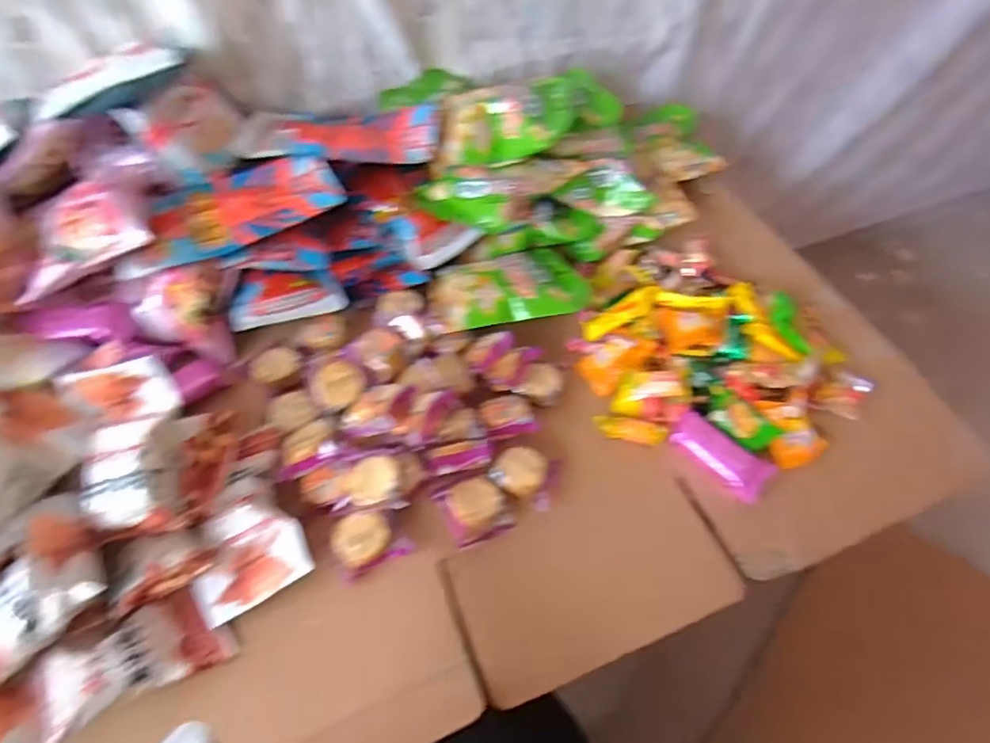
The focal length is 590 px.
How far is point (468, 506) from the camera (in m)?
0.470
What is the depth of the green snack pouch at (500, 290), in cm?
59.6
